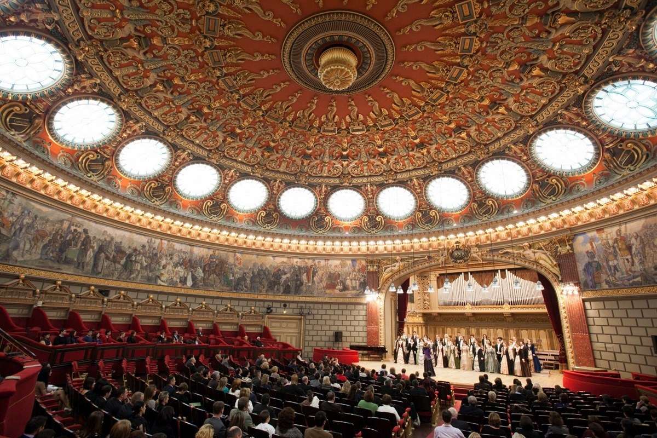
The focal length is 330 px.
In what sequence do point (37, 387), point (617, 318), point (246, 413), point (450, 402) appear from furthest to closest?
point (617, 318), point (450, 402), point (37, 387), point (246, 413)

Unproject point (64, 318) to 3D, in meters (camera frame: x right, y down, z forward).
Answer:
(-11.74, 4.42, 14.85)

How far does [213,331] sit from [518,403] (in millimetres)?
17255

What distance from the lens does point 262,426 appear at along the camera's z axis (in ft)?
17.0

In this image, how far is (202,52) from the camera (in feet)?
46.1

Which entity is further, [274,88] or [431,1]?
[274,88]

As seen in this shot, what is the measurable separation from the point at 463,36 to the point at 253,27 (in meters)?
8.26

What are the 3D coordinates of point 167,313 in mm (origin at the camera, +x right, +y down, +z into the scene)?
(-9303, 5468, 19344)

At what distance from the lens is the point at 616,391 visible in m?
11.7

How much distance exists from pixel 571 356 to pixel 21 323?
24.5 meters

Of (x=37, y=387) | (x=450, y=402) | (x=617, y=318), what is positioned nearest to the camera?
(x=37, y=387)

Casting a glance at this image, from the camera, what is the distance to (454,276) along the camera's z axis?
91.1ft

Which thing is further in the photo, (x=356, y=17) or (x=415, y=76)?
(x=415, y=76)

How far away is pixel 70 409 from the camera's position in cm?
699

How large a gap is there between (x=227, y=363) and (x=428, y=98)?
50.2 feet

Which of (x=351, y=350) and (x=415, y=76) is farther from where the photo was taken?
(x=351, y=350)

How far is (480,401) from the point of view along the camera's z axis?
878 cm

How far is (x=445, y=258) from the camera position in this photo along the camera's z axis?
22109 millimetres

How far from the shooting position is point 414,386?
9.89 meters

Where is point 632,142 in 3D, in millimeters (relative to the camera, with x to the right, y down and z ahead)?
(13636, -3430, 15008)

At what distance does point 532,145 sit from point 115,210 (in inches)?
913

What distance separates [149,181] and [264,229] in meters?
8.02

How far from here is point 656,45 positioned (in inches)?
458
